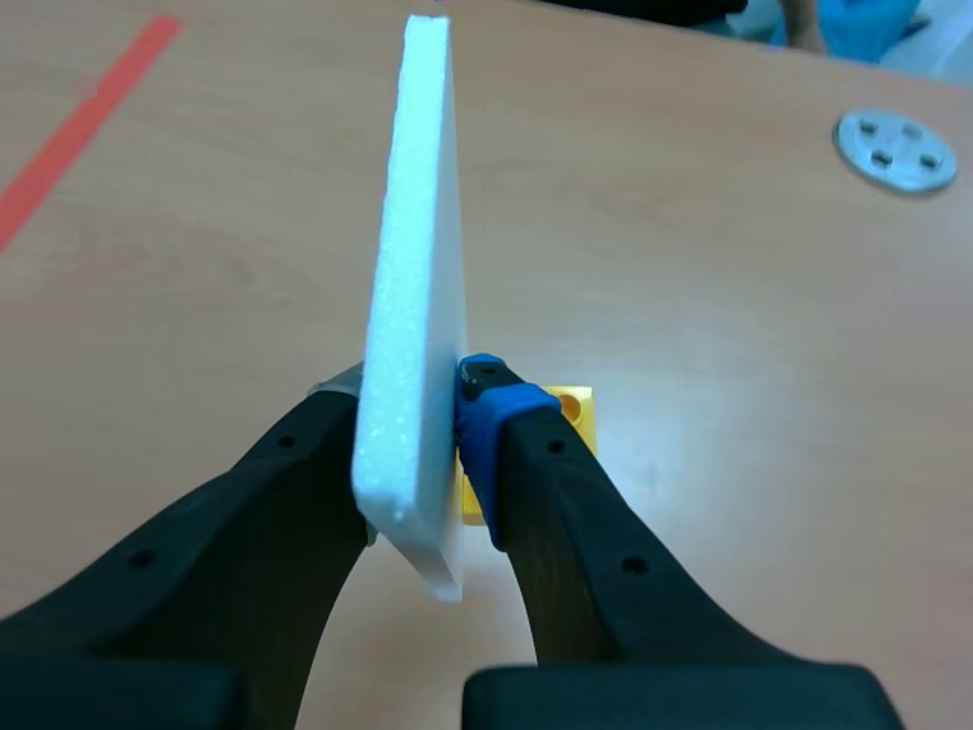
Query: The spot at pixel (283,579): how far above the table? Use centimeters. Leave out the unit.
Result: 14.7
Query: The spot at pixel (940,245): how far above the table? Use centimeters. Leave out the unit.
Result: 0.0
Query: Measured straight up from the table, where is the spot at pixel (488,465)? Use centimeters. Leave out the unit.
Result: 14.1
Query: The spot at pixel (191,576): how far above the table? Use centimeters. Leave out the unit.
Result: 16.9
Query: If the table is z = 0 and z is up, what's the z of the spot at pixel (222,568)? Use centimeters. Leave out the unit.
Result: 16.3
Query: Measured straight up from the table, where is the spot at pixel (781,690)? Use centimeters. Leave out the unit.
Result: 19.2
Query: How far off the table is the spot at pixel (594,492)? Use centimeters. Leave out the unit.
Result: 16.4
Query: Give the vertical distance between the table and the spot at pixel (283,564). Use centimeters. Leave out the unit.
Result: 14.8
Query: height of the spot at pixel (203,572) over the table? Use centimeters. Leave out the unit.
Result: 16.7
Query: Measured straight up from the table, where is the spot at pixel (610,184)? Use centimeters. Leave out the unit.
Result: 0.0
